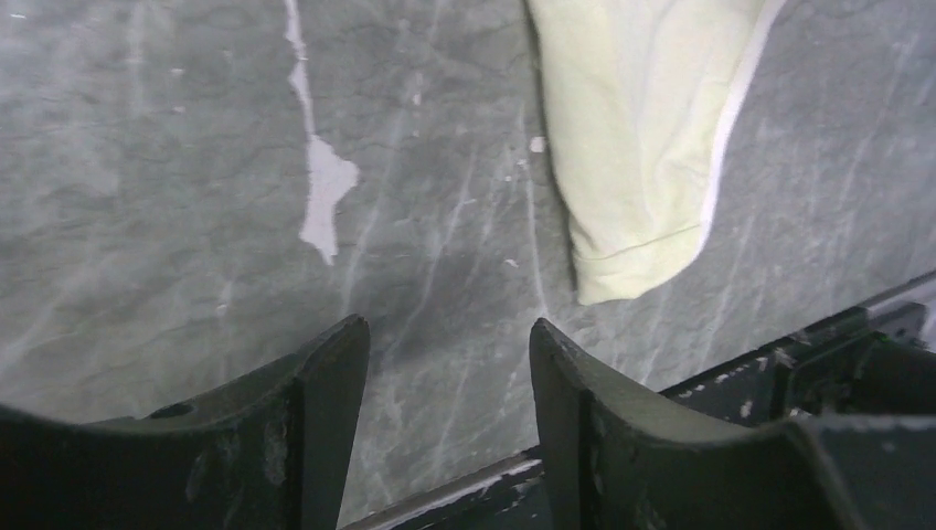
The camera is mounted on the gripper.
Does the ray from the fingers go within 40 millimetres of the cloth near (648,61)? no
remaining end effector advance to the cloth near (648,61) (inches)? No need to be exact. 4 inches
